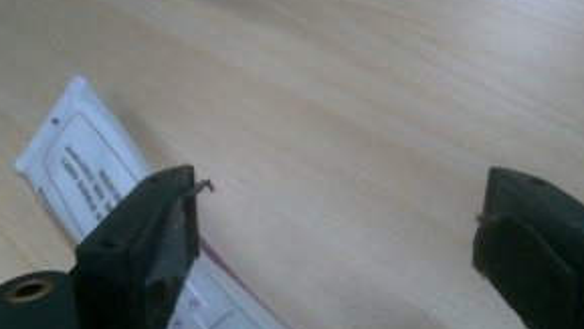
Q1. depth of point <27, 103>
In cm, please.
A1. Approx. 21.0 centimeters.

Q2. depth of the white toothpaste tube at <91, 164>
In cm, please.
A2. Approx. 15.5 centimeters.

Q3. depth of point <388, 73>
In cm, please.
A3. Approx. 20.0 centimeters.

Q4. depth of point <39, 23>
In cm, please.
A4. Approx. 24.5 centimeters.

Q5. depth of point <255, 81>
In cm, please.
A5. Approx. 20.4 centimeters.

Q6. depth of point <488, 299>
In cm, please.
A6. Approx. 14.1 centimeters.

Q7. What's the camera depth reading for point <275, 291> (cm)?
A7. Approx. 14.9 centimeters.

Q8. Give the depth of point <237, 313> relative to the camera. In cm, please.
A8. Approx. 11.5 centimeters.

